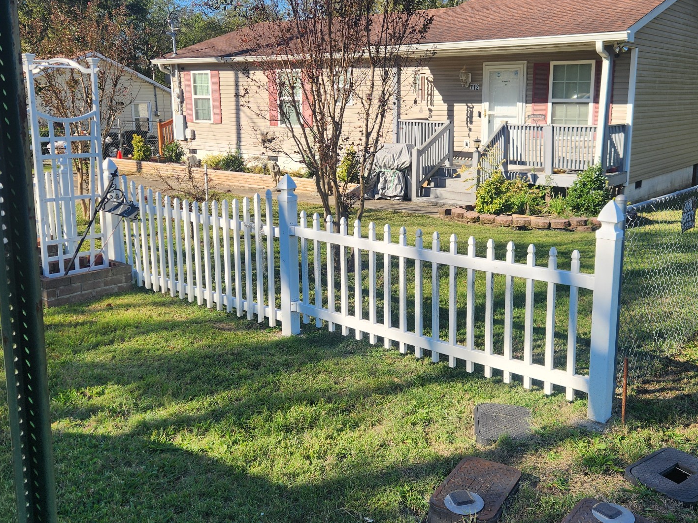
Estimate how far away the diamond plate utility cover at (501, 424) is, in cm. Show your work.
Opposite edges: (474, 423), (529, 423)
Actual size: about 34.2 cm
Size in the image = 529 - 474 = 55 px
Focal length: about 640 px
Depth = focal length * actual size / size in the image = 640 * 34.2 / 55 = 398.0 cm
